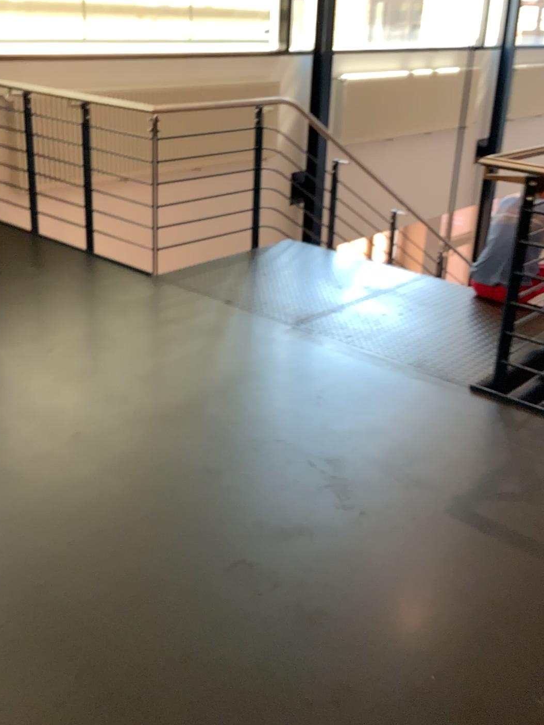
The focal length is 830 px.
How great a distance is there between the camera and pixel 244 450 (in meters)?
3.08

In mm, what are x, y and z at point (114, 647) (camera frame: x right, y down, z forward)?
(-397, 713, 2131)

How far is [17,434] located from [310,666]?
4.98 ft

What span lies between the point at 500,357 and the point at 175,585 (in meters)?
1.96

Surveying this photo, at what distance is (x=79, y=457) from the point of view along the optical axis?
2972 mm

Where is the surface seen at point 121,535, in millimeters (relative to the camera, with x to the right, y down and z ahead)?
(-459, 524, 2564)

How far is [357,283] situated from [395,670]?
303 centimetres

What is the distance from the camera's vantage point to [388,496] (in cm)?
283

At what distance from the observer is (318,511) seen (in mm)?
2729

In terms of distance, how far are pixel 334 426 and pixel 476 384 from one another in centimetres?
80

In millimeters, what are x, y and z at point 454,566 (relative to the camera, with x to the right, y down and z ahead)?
(535, 597, 2496)

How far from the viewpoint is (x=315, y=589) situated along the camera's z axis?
237 cm

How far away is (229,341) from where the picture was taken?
4.02 metres

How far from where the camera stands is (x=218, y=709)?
1.97 meters

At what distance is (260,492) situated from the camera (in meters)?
2.82

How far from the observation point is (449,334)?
13.9 feet
